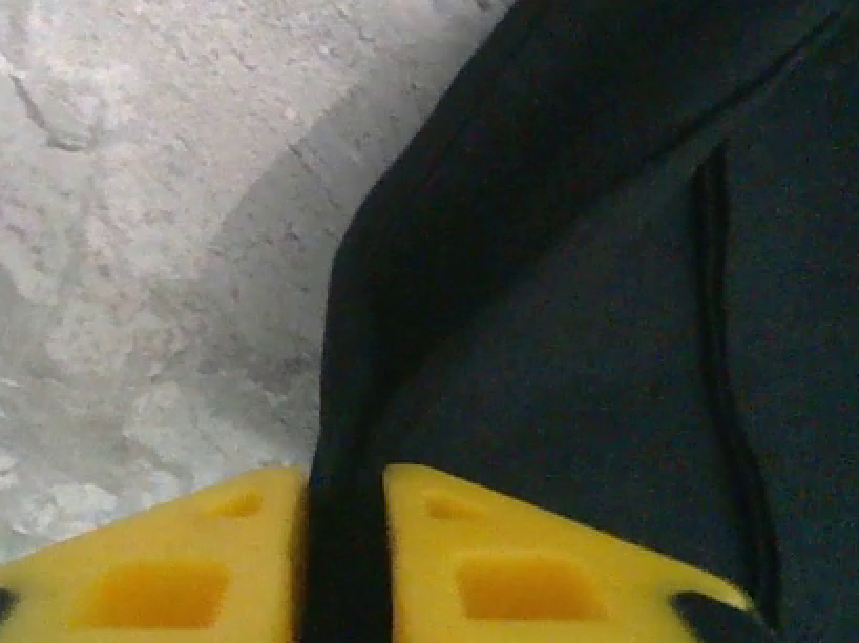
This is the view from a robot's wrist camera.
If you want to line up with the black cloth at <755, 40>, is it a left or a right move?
Looks like right.

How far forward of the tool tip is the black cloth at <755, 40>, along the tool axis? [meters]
0.061 m forward.

